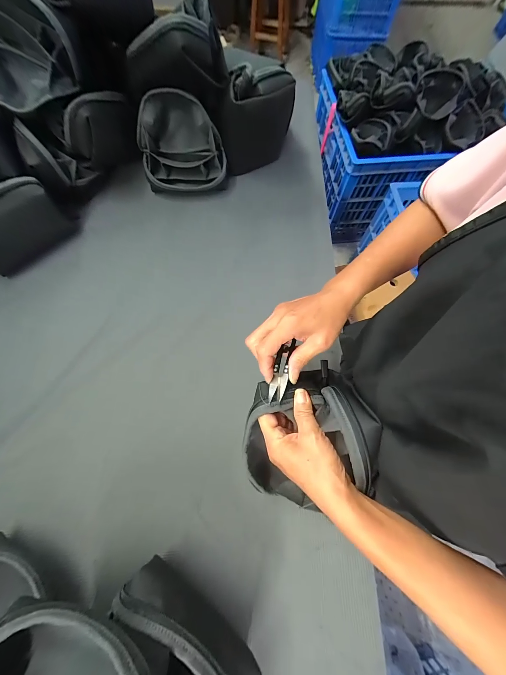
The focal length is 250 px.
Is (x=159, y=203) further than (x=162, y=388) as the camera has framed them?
Yes

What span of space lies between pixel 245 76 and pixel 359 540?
0.671 m

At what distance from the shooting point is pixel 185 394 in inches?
21.09

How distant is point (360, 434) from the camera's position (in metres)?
0.243

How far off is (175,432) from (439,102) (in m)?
1.429

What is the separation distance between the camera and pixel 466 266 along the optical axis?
193mm

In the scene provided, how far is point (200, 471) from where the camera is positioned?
482 millimetres

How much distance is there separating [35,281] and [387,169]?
128.6cm

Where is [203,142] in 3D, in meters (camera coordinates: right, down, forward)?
(-0.102, -0.400, 0.519)

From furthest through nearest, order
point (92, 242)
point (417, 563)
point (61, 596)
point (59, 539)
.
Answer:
point (92, 242)
point (59, 539)
point (61, 596)
point (417, 563)

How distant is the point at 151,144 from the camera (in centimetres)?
52.1

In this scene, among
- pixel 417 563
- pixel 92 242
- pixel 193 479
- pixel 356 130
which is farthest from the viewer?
pixel 356 130

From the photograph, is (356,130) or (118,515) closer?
(118,515)

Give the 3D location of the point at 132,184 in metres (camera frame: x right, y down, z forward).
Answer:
(-0.282, -0.358, 0.594)

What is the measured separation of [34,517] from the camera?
1.174ft

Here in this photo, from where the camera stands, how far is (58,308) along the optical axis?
1.822ft

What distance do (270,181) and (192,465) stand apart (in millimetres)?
626

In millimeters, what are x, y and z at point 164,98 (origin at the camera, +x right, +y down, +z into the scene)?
(-169, -453, 481)

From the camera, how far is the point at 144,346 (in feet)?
1.685

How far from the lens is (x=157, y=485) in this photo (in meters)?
0.449

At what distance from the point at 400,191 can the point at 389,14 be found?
137.5 centimetres

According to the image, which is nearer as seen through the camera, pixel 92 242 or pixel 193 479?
pixel 193 479

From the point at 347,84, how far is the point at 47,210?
4.038ft
